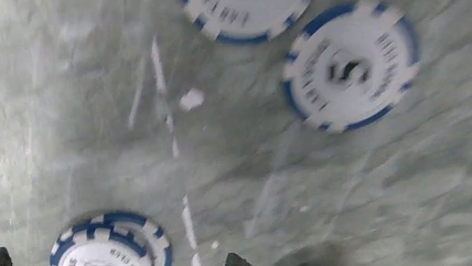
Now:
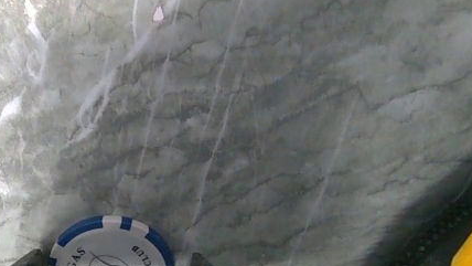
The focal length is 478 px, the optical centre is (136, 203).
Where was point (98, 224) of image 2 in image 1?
[348, 9]
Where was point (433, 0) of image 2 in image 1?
out of view
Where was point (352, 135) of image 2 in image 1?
out of view
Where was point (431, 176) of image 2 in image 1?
out of view
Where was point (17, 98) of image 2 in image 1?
out of view
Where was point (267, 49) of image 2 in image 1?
out of view
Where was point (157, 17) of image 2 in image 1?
out of view
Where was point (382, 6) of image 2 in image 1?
out of view
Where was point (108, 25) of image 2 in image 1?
out of view
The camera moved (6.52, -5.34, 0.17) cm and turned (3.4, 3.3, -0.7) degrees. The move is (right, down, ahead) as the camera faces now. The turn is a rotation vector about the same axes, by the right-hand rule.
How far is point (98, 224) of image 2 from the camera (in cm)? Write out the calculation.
Match in image 1: (348, 9)
Lens distortion: small
Corrected for the turn = (348, 9) rotated by (-3.4, -3.3, 0.7) degrees = (314, 48)
Shift in x = 314 - 98 = 216 px
Pixels from centre = 314 - 136 = 178 px
Depth = (focal length · move right - pixels from centre · move ahead) / shift = (478 · 6.52 - 178 · 0.17) / 216 = (3116.56 - 30.26) / 216 = 3086.3 / 216 = 14.3 cm
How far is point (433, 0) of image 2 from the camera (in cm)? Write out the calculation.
Match in image 1: out of view, so can't triangulate
Depth by eye ≈ 11.3 cm
